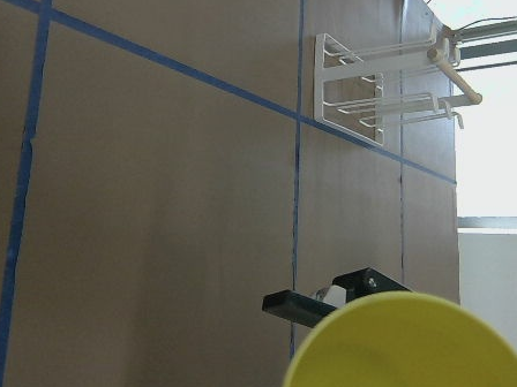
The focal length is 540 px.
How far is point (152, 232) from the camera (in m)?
0.492
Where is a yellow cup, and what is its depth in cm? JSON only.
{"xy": [392, 351], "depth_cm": 23.3}
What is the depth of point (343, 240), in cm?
81.0
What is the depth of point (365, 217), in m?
0.884
